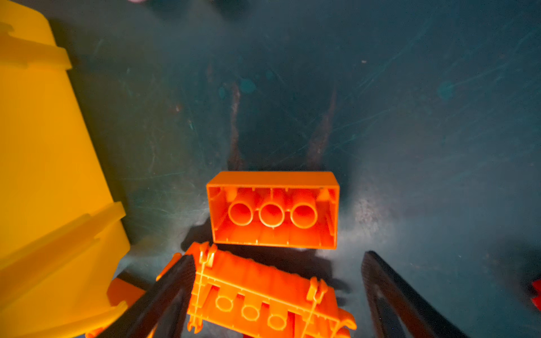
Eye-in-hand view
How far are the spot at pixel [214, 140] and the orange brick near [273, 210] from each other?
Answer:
5.1 centimeters
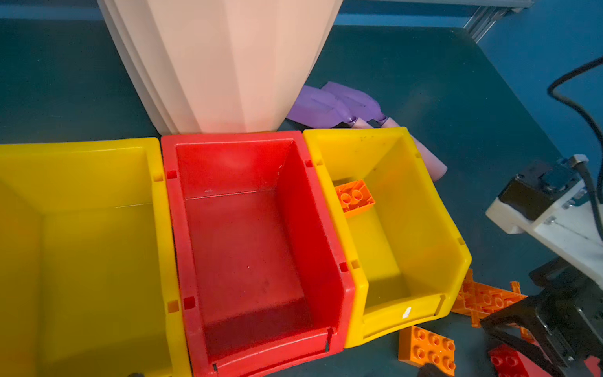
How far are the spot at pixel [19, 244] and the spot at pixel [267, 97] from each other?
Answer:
21.4 centimeters
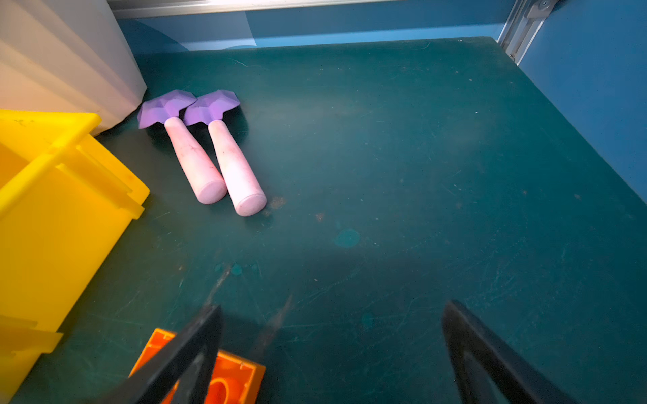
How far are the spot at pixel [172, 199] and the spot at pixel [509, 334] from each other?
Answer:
27.0 centimeters
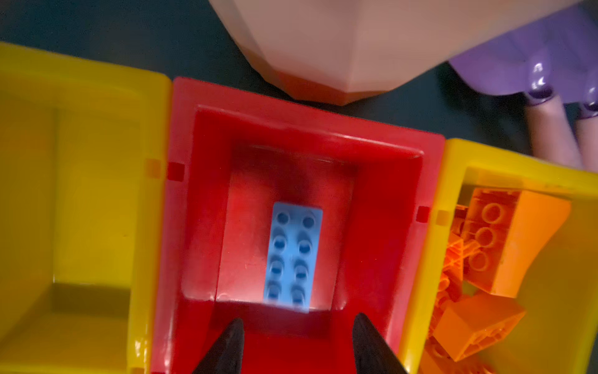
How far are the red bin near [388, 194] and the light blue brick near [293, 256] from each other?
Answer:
6.7 centimeters
